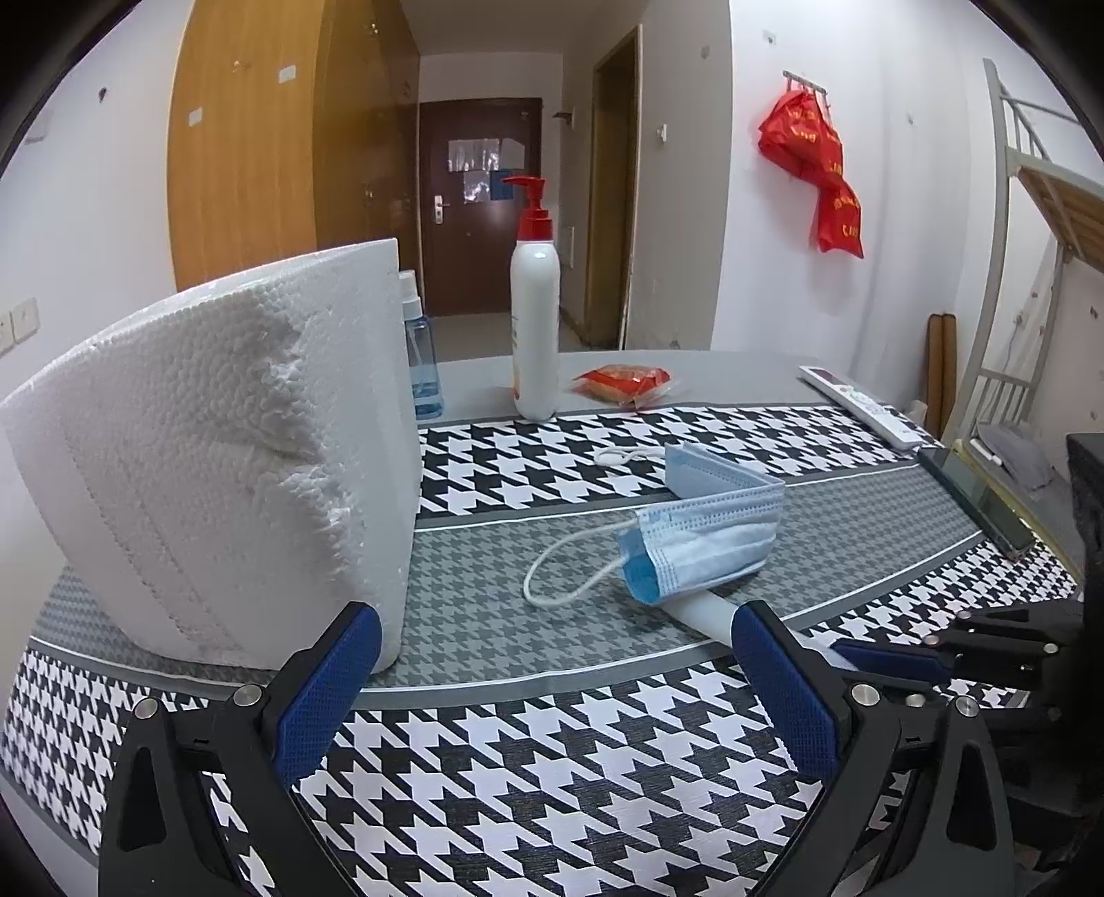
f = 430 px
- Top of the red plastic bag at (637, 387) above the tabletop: 0.028 metres.
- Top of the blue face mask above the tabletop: 0.049 metres.
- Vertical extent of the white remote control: 0.020 metres.
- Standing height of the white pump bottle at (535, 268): 0.158 metres.
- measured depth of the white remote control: 0.355 metres.
